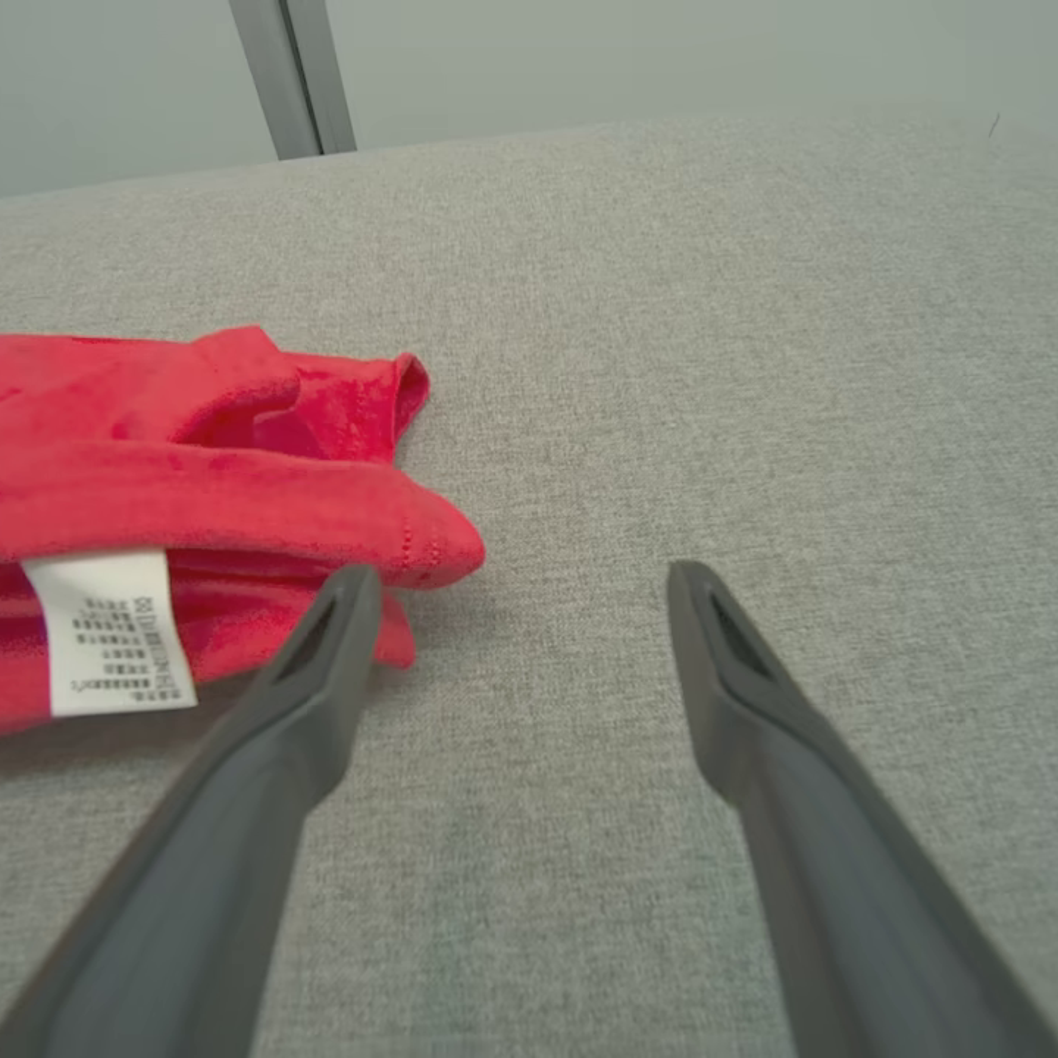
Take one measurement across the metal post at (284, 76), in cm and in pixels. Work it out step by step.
Real size: about 7.4 cm
Opposite edges: (255, 83), (338, 65)
Size in pixels = sqrt((338 - 255)^2 + (83 - 65)^2) = 85 px
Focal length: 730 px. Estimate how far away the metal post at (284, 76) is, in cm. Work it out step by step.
Distance = focal length * real size / size in pixels = 730 * 7.4 / 85 = 63.6 cm
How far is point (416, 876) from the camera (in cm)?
14.4
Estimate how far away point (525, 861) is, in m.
0.143
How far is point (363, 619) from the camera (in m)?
0.099
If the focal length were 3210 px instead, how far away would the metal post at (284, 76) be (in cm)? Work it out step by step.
Distance = focal length * real size / size in pixels = 3210 * 7.4 / 85 = 279.5 cm
